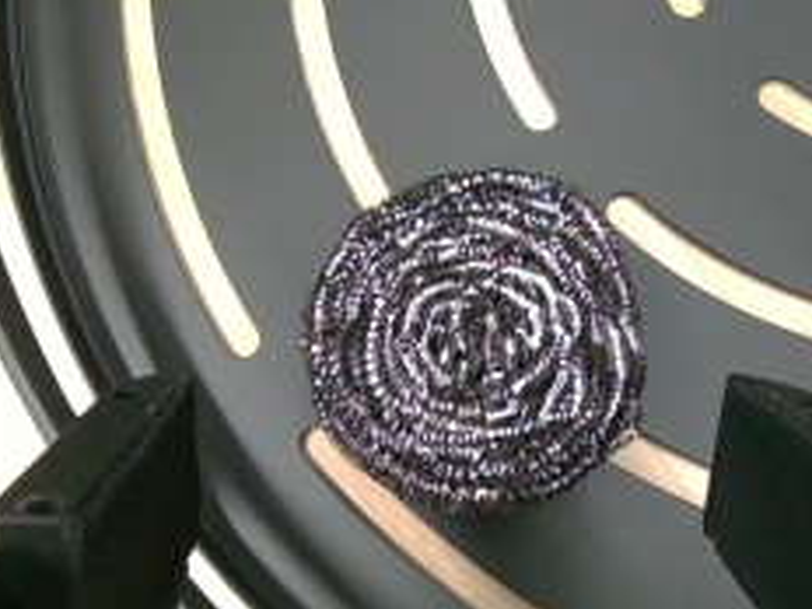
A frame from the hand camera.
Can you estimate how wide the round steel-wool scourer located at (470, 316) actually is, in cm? My estimate is 5.4 centimetres.
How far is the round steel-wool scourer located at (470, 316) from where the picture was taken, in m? The depth is 0.122 metres.
